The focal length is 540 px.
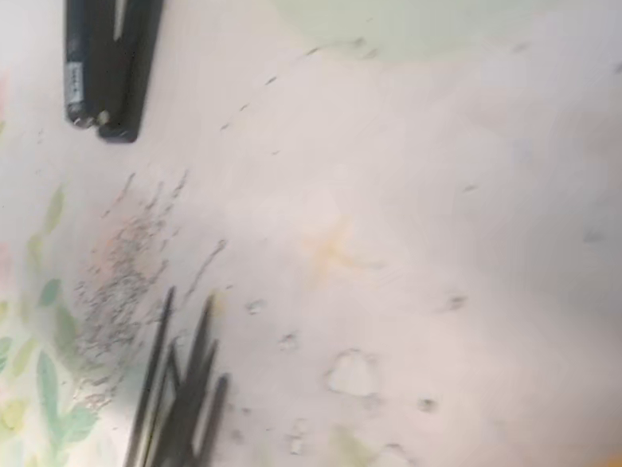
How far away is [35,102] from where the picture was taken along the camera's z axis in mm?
370

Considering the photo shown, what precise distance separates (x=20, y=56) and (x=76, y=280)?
187 millimetres

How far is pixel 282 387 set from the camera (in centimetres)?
23.1

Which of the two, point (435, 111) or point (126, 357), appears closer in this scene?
point (435, 111)

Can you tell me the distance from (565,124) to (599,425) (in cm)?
8.7

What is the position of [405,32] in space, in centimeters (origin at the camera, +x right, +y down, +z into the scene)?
(3.2, -6.9, 23.5)

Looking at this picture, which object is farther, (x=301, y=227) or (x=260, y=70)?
(x=260, y=70)

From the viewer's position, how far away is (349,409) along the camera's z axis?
21.5cm

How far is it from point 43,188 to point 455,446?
0.975 feet

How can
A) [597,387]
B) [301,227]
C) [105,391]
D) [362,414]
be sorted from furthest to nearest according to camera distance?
1. [105,391]
2. [301,227]
3. [362,414]
4. [597,387]

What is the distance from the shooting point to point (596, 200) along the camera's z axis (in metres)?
0.192

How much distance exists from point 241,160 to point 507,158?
11.3 centimetres

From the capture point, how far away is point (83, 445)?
28.7 cm

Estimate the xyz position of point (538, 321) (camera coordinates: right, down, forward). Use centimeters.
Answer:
(6.9, 2.8, 19.2)

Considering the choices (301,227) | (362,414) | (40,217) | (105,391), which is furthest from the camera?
(40,217)

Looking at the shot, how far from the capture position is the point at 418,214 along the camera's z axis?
0.714ft

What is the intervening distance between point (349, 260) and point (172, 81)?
144 millimetres

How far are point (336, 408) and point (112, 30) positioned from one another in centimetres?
21.8

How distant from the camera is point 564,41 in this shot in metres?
0.207

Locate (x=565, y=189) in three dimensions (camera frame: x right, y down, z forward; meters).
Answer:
(0.075, -0.011, 0.197)

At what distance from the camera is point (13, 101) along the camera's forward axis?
0.388 metres

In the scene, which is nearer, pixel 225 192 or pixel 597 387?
pixel 597 387

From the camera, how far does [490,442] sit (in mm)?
190
